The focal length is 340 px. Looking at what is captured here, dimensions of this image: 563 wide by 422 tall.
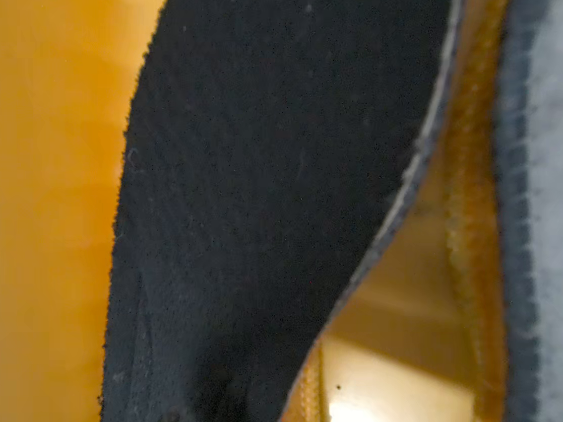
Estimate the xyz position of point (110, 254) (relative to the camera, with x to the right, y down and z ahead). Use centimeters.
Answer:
(-6.9, 1.6, 12.6)

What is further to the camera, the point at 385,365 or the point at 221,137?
the point at 385,365

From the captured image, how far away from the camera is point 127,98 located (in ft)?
0.419

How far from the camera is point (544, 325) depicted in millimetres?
70

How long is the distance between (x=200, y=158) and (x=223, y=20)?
0.101ft

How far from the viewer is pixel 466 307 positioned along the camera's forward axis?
0.312 feet

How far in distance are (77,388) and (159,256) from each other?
71 millimetres

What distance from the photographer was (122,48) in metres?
0.123

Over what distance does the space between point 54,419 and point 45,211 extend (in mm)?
74

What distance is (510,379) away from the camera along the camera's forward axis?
7.4 centimetres

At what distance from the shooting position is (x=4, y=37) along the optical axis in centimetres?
9.1

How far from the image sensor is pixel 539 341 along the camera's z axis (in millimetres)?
71

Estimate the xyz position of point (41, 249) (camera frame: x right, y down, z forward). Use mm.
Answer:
(-83, 12, 104)

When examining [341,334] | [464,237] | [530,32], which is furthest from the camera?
[341,334]

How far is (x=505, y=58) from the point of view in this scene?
7.2 centimetres

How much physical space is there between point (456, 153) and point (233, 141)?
2.11 inches

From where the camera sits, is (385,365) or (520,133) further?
(385,365)

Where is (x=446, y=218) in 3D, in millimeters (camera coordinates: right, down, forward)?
(41, 2, 97)

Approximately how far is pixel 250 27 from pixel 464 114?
53 mm

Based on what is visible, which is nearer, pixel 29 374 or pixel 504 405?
pixel 504 405

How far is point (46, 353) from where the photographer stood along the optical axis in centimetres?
10.7

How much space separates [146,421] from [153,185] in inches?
3.00

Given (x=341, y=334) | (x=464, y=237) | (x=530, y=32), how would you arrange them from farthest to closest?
(x=341, y=334), (x=464, y=237), (x=530, y=32)
